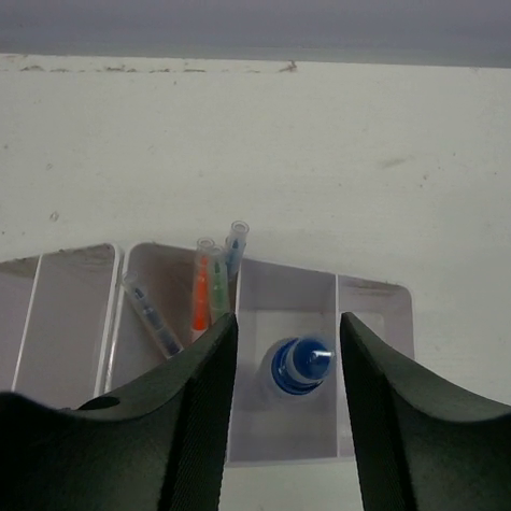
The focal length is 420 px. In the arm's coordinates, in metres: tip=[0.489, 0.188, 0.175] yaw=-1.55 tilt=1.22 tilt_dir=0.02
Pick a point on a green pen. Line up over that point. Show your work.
Green pen: pixel (217, 282)
Where the gripper would land: (291, 348)
Gap right in the picture ~ -0.034 m
Gap up in the picture ~ 0.026 m
Picture right, in the arm's axes = (cos(yaw), sin(yaw)) = (cos(-1.55), sin(-1.55)) = (0.021, -1.000)
Picture up, in the arm's axes = (-sin(yaw), cos(yaw)) = (1.000, 0.021)
Move = gap right * picture right + gap up * picture up = -0.034 * (0.021, -1.000) + 0.026 * (1.000, 0.021) = (0.025, 0.035) m
Goal = tip + move = (0.489, 0.188) + (0.025, 0.035) = (0.514, 0.223) m
Length of the move = sqrt(0.025**2 + 0.035**2) = 0.043 m
Lined up to begin with (within 0.02 m)? 0.043 >= 0.02, so no
